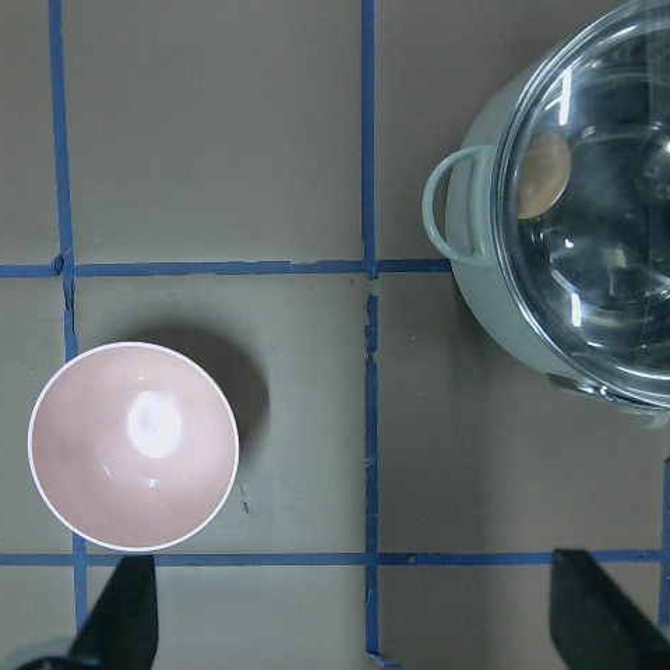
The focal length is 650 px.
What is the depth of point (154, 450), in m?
0.52
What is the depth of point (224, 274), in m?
0.51
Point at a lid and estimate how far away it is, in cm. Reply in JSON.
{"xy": [619, 177], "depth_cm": 45.5}
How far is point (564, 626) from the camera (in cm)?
13.8
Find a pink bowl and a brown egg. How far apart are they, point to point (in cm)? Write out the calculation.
Pink bowl: at (131, 429), depth ≈ 51.4 cm
Brown egg: at (543, 177), depth ≈ 42.6 cm
Offset in the image plane ≈ 34.3 cm
Depth offset = 51.4 − 42.6 = 8.8 cm
Distance = √(offset in the image plane² + depth offset²) = √(34.3² + 8.8²) = 35.4 cm
